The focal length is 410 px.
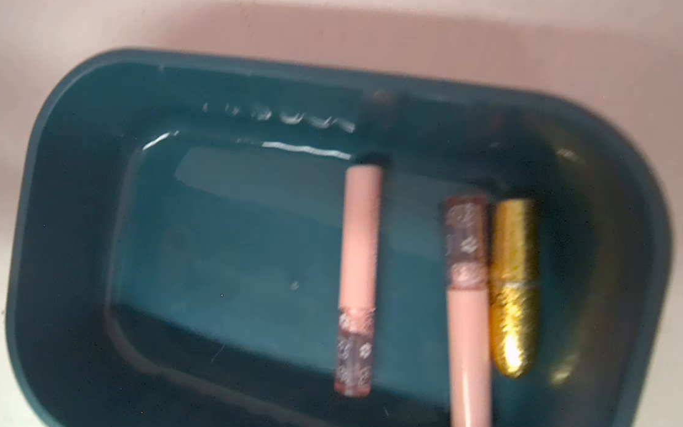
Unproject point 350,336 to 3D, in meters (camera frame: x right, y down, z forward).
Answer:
(0.003, 0.058, 0.210)

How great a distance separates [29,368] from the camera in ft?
0.571

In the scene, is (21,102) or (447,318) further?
(21,102)

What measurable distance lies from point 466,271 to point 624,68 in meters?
0.113

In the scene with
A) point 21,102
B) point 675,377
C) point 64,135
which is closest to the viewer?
point 64,135

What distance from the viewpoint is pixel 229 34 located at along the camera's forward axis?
0.780 feet

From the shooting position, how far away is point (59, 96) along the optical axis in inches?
6.86

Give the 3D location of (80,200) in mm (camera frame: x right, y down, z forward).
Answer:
(-142, -7, 206)

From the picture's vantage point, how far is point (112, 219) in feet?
0.751

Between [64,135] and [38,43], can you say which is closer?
[64,135]

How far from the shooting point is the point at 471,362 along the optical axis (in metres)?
0.201

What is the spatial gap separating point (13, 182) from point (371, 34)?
23.9 cm

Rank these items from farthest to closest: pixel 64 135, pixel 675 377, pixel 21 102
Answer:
pixel 21 102 → pixel 675 377 → pixel 64 135

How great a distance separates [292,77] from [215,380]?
0.159 meters

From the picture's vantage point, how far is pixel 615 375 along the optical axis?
0.157 metres

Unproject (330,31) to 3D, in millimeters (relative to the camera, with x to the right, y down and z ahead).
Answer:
(-8, -90, 234)

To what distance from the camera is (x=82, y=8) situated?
0.246 m

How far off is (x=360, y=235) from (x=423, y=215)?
3.4 cm

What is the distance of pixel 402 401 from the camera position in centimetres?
21.5

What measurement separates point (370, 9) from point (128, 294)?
0.201 meters

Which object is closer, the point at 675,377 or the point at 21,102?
the point at 675,377

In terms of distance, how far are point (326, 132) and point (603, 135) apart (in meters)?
0.105

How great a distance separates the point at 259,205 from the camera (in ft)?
0.745
